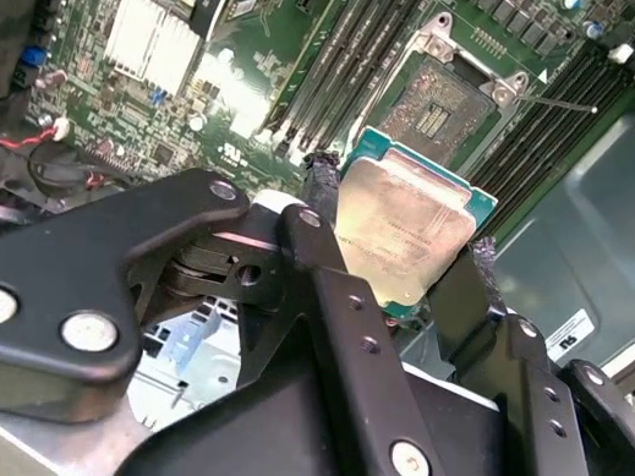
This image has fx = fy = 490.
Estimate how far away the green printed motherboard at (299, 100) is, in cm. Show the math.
Real size ≈ 36.2 cm
Opposite edges: (32, 100), (631, 100)
Apparent size = 631 - 32 = 599 px
Distance = focal length × real size / apparent size = 490 × 36.2 / 599 = 29.6 cm
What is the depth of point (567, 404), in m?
0.093
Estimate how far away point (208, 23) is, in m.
0.207
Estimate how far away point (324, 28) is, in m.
0.250
